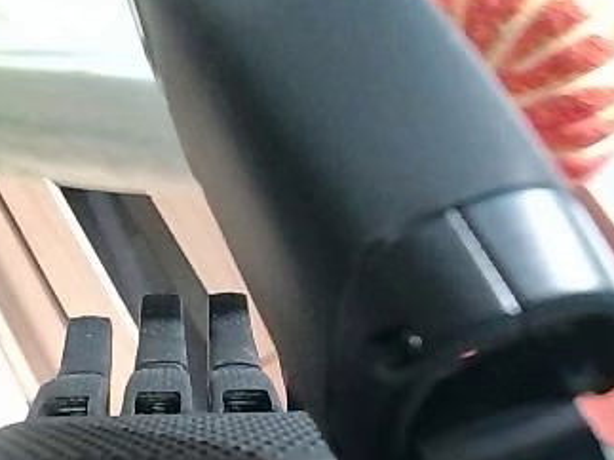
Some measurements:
Which lies at a shorter distance from the camera: the point at x=71, y=101 or the point at x=403, y=255? The point at x=403, y=255.
How far would I have to move to get from the point at x=0, y=156 to the cabbage at pixel x=14, y=76 in a straight line? Roughly is fine. Write numbers in words. Three centimetres.
What's the range from the camera to the cabbage at pixel x=14, y=76? Roughly is fine. Write numbers in words. Nineteen centimetres.
What's the distance to the point at x=474, y=329 from the camera position? Roughly is fine. Write numbers in words. Six centimetres.
Is it more than 50 centimetres from the camera to the point at x=54, y=82? Write 1 for yes and 0 for no. 0
How much distance separates the camera from the point at x=2, y=156? Roughly is fine. Write numbers in words. Twenty-one centimetres.
Estimate how far the point at x=2, y=156 lies from the point at x=71, y=101 in the physical scene. Roughly is fine. Write numbers in words. Four centimetres.
Camera-to-point at x=4, y=158 range? Roughly is fine. Write numbers in words. Twenty-one centimetres.
